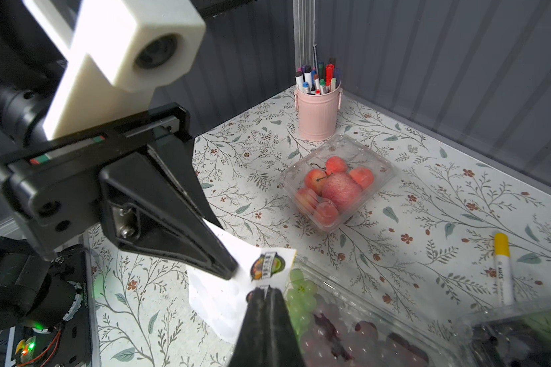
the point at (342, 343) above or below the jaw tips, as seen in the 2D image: below
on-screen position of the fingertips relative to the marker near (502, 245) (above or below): below
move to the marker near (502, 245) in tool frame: right by 34.1 cm, down by 14.6 cm and forward by 19.1 cm
